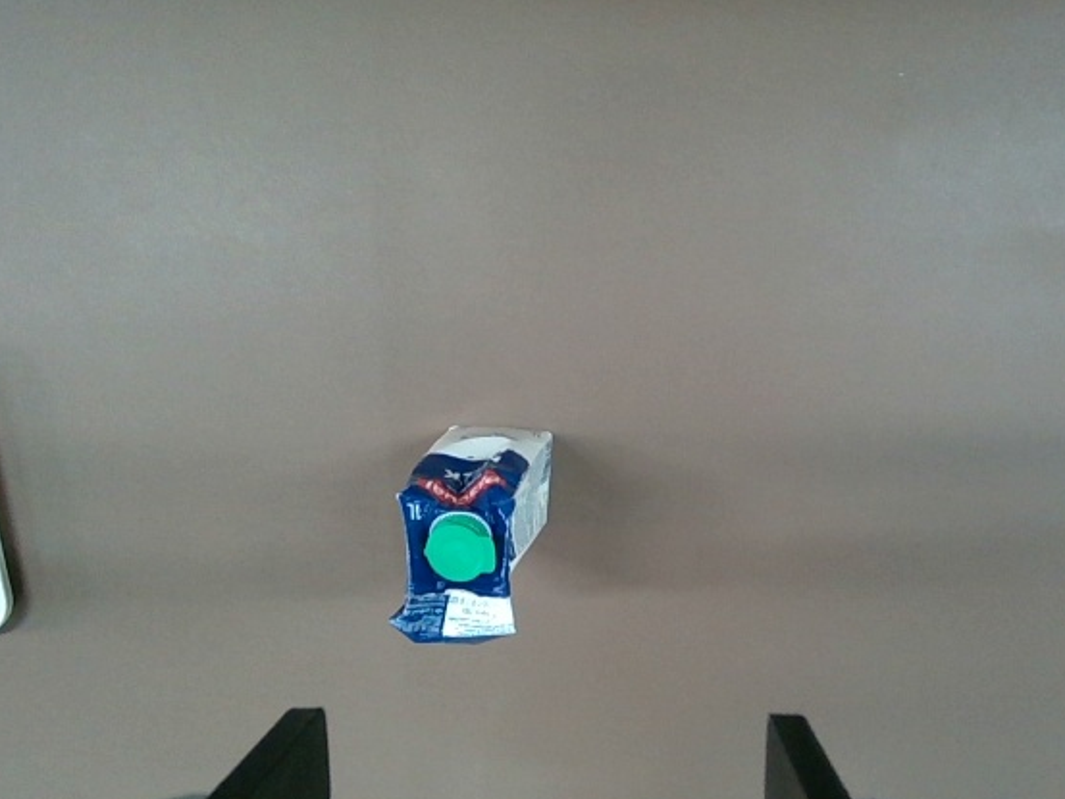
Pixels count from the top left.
Check whether the width of the green cap at pixel [459, 549] is under 8 cm.
yes
